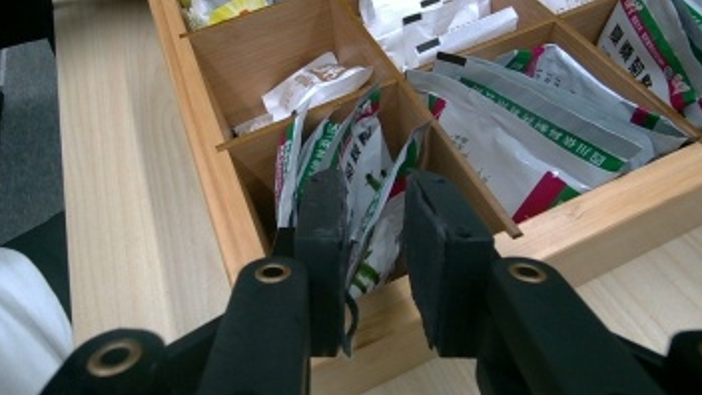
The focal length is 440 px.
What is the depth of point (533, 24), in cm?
17.0
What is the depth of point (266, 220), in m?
0.185
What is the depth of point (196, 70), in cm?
17.6
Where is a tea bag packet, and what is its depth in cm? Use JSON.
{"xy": [543, 62], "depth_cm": 16.7}
